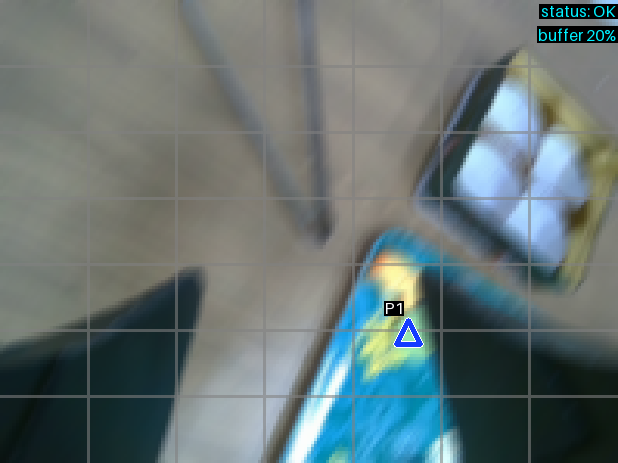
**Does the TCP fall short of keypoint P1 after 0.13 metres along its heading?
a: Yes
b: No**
b: No

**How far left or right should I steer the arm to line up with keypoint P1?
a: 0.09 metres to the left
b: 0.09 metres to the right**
b: 0.09 metres to the right

